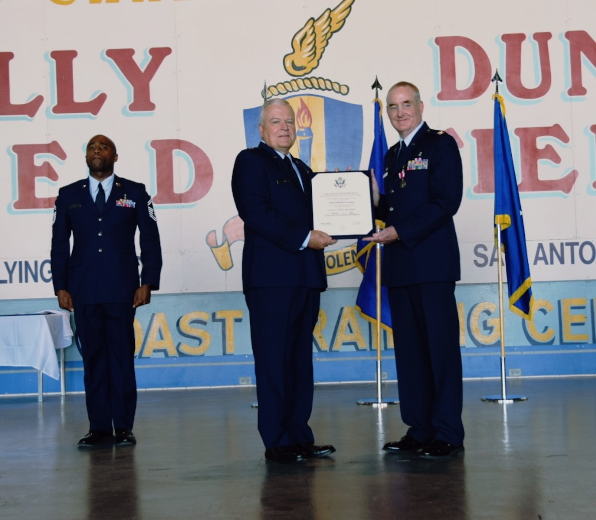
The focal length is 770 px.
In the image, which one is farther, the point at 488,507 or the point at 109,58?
the point at 109,58

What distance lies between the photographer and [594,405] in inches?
186

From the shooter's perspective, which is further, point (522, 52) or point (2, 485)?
point (522, 52)

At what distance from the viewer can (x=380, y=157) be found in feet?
18.5

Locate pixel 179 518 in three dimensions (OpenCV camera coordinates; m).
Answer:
(-0.36, 0.77, 2.32)

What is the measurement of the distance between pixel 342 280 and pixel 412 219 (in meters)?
3.32

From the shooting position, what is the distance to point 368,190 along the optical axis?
336cm

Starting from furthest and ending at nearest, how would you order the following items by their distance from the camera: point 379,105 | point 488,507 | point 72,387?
point 72,387
point 379,105
point 488,507

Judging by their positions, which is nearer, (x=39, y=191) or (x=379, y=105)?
(x=379, y=105)

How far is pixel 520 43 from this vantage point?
671cm

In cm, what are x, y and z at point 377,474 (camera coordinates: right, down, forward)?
(29, 79, 285)

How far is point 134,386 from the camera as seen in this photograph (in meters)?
4.00

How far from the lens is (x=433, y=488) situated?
2.60 metres

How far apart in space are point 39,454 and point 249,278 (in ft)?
4.44

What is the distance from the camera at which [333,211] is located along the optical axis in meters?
3.31

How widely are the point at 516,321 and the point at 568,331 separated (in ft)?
1.45

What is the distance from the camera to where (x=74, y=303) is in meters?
3.97

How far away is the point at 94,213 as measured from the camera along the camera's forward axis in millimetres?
4004

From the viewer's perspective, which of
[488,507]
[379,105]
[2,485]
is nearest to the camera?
[488,507]

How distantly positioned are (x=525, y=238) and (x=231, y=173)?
263cm

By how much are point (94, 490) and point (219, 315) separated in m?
3.91

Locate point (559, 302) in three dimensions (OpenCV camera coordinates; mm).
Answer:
(2240, 361, 6617)

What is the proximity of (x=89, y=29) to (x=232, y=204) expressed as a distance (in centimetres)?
198
